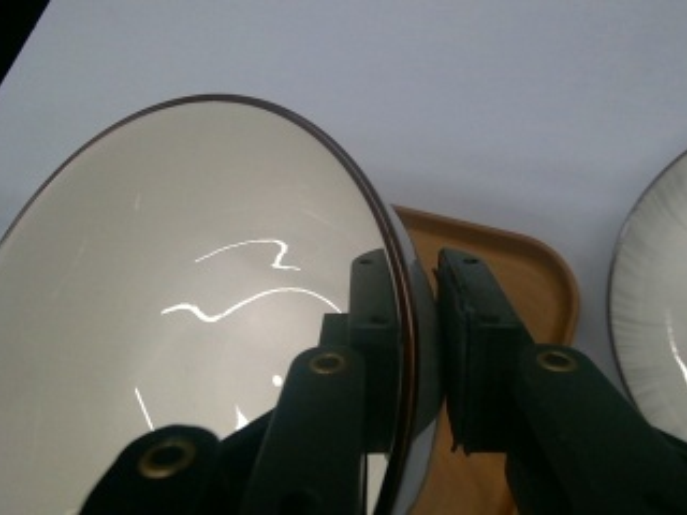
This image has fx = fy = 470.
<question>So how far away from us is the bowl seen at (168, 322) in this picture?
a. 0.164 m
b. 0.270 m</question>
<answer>a.</answer>
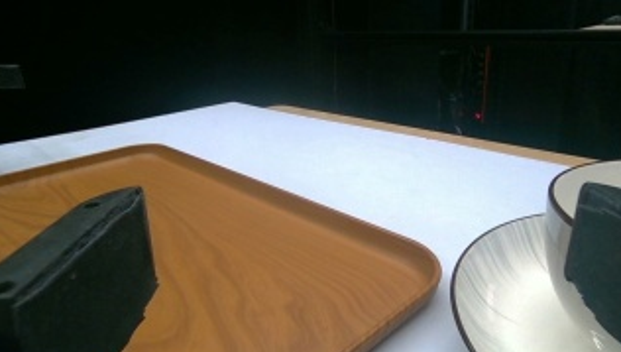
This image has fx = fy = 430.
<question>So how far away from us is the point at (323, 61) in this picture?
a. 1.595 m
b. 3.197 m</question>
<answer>a.</answer>
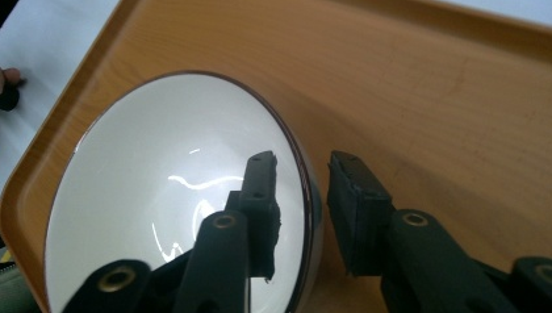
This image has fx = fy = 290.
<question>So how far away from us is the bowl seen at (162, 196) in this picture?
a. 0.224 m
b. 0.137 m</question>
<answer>b.</answer>
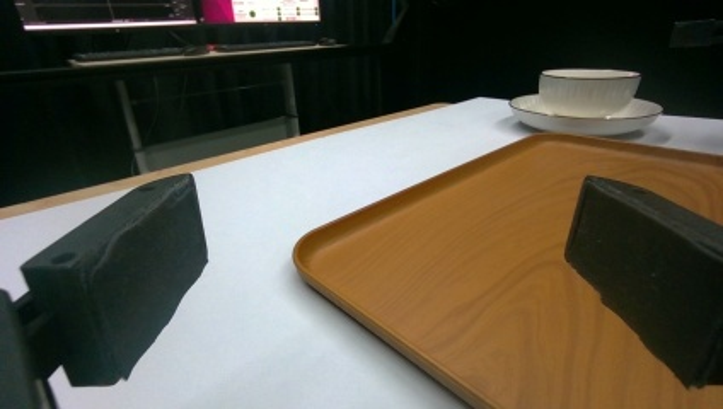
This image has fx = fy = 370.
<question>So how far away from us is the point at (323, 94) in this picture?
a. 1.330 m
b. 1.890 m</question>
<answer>b.</answer>
